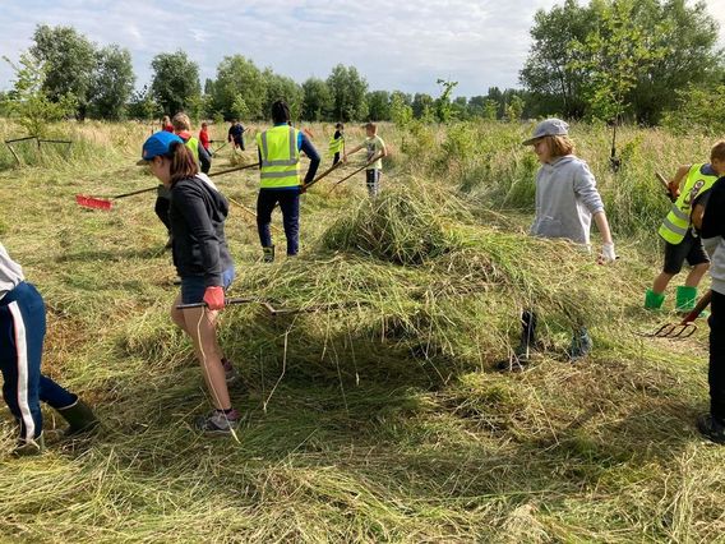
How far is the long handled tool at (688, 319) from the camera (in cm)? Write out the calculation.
Opposite edges: (642, 336), (711, 292)
Physical size across the line of sight ~ 45.2 cm
Apparent size = sqrt((711 - 642)**2 + (336 - 292)**2) = 82 px
Focal length ~ 500 px
Depth = focal length * physical size / apparent size = 500 * 45.2 / 82 = 275.6 cm
